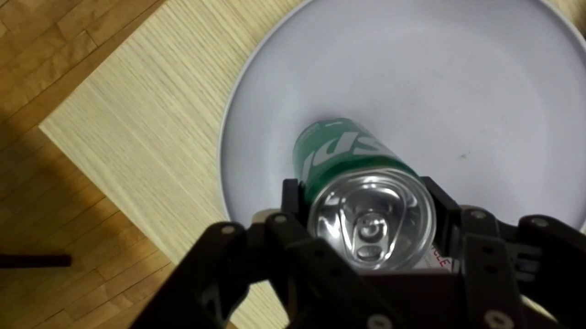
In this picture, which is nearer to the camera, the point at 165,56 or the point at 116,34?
the point at 165,56

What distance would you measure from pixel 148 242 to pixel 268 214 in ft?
3.590

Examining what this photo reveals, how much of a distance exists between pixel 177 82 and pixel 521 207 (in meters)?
0.267

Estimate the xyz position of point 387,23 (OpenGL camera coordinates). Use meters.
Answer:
(0.059, 0.090, -0.218)

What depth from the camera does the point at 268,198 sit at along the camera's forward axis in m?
0.250

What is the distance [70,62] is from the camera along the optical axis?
3.142ft

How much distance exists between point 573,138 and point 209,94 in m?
0.255

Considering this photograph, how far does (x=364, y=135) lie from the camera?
0.175 metres

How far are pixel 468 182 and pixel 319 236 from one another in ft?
0.509

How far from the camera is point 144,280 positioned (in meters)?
1.126

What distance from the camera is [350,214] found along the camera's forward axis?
0.143 metres

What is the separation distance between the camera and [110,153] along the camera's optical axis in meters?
0.253

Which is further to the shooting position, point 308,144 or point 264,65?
point 264,65

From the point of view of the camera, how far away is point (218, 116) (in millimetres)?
243

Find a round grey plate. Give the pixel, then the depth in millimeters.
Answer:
(435, 92), 229 millimeters

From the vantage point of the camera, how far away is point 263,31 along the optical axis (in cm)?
22.7

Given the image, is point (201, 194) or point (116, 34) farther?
point (116, 34)

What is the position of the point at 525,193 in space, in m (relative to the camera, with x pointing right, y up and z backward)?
(0.168, -0.024, -0.245)
